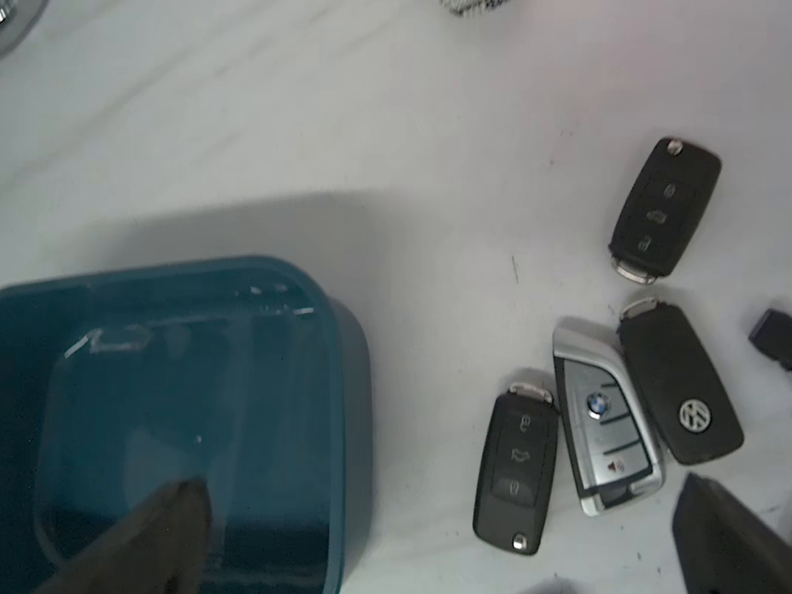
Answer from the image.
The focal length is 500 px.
Horizontally, the flip key located at 514,464 is offset from the gripper to the right.
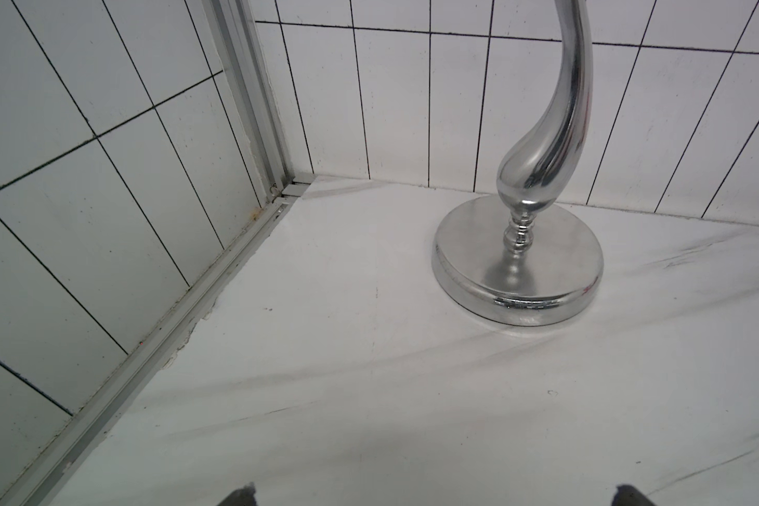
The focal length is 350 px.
Horizontally, the silver stand located at 515,271 is offset from the gripper to the right.
